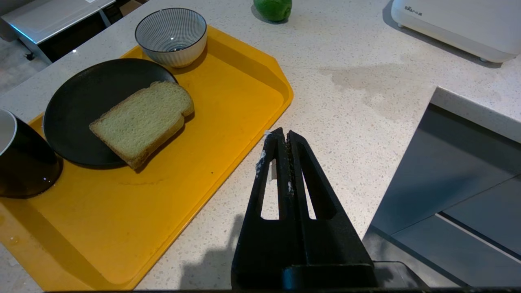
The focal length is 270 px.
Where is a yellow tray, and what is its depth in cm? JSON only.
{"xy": [228, 134], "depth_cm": 40.7}
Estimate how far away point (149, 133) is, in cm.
36.3
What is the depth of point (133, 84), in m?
0.441
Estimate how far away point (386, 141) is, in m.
0.406
